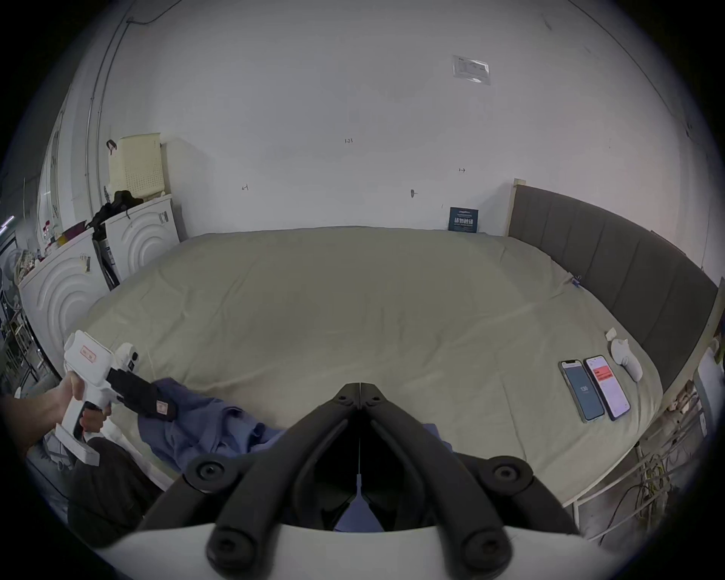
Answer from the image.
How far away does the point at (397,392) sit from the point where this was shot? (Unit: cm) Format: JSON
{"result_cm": 29.5}
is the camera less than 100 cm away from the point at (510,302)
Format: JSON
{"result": true}
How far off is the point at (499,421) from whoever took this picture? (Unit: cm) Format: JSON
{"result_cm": 23.4}
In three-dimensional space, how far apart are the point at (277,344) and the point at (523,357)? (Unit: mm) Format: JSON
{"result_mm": 470}
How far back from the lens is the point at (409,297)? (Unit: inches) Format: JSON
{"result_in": 20.0}
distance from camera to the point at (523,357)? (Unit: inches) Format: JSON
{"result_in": 12.8}
